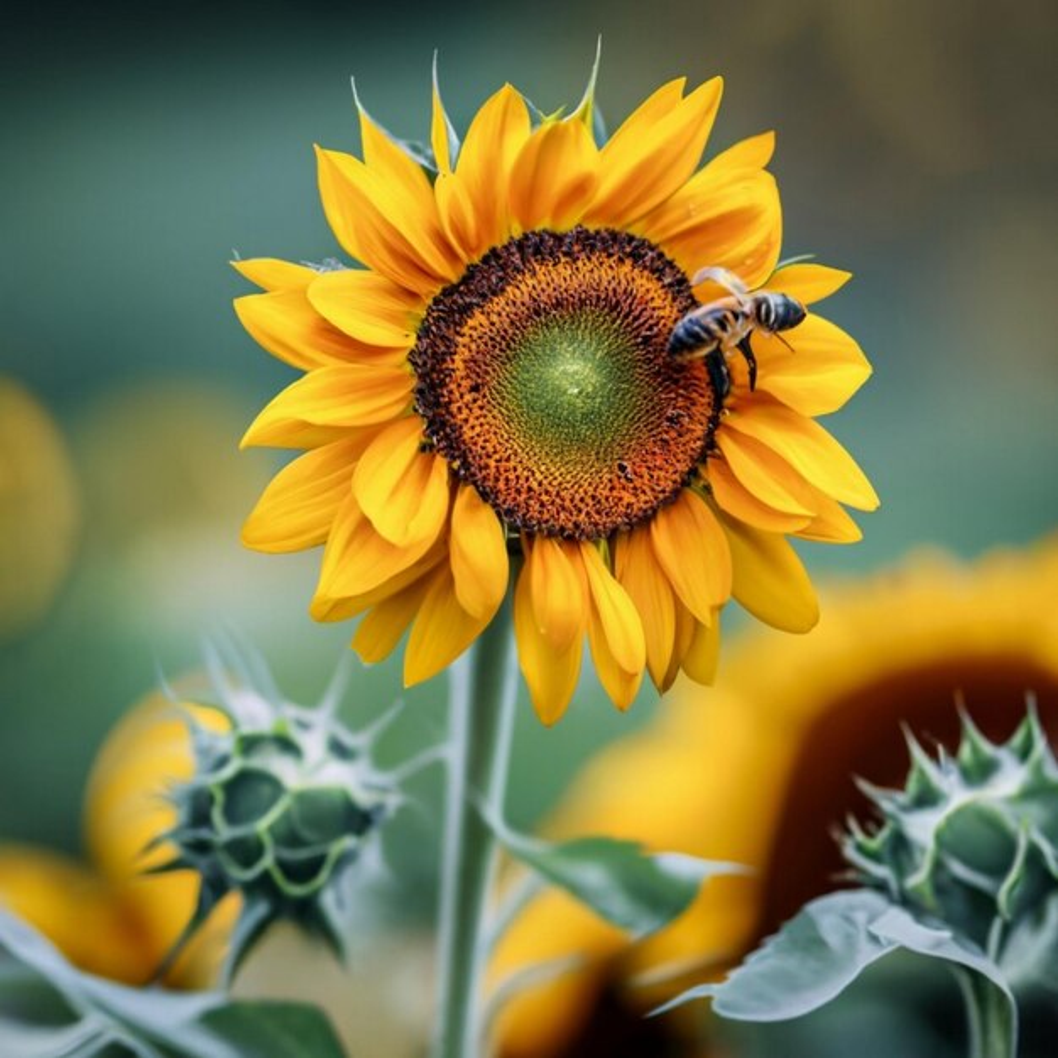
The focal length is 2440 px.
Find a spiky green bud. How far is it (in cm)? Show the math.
Position in the image: (278, 818)
Endpoints: (230, 974), (298, 707)
Size in pixels = √((298 - 230)² + (974 - 707)²) = 276 px
Real size ≈ 3.1 cm
Distance = focal length · real size / size in pixels = 2440 · 3.1 / 276 = 27.4 cm
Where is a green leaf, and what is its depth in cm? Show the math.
Position in the image: (617, 876)
Endpoints: (499, 839), (739, 872)
Size in pixels = √((739 - 499)² + (872 - 839)²) = 242 px
Real size ≈ 2.8 cm
Distance = focal length · real size / size in pixels = 2440 · 2.8 / 242 = 28.2 cm
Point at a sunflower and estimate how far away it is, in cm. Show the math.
Position in the image: (550, 398)
Endpoints: (321, 149), (778, 626)
Size in pixels = √((778 - 321)² + (626 - 149)²) = 661 px
Real size ≈ 7.1 cm
Distance = focal length · real size / size in pixels = 2440 · 7.1 / 661 = 26.2 cm
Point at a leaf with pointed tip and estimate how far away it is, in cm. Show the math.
Position in the image: (835, 957)
Endpoints: (656, 1011), (977, 950)
Size in pixels = √((977 - 656)² + (1011 - 950)²) = 327 px
Real size ≈ 3.5 cm
Distance = focal length · real size / size in pixels = 2440 · 3.5 / 327 = 26.1 cm
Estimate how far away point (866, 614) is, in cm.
34.4
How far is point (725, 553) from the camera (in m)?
0.267
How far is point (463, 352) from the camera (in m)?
0.263
